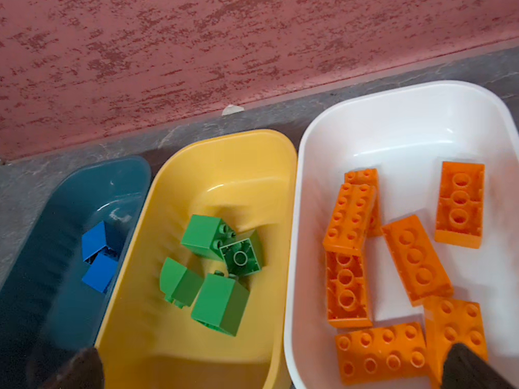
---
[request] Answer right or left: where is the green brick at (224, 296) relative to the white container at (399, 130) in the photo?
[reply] left
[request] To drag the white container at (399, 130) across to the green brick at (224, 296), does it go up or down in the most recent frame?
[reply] down
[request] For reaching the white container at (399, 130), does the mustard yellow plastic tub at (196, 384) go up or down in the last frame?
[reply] up
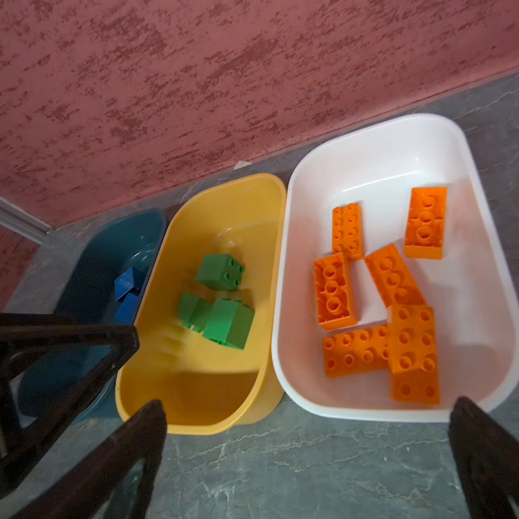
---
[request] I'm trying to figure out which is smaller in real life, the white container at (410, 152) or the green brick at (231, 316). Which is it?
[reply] the green brick
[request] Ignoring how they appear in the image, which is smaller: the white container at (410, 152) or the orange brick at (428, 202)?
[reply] the orange brick
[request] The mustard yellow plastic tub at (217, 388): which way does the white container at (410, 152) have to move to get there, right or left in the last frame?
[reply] left
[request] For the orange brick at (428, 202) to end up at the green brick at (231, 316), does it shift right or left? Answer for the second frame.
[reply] left
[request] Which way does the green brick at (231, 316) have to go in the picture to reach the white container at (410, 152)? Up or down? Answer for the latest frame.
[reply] up
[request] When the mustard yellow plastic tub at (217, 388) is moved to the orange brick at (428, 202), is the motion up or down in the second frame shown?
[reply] up
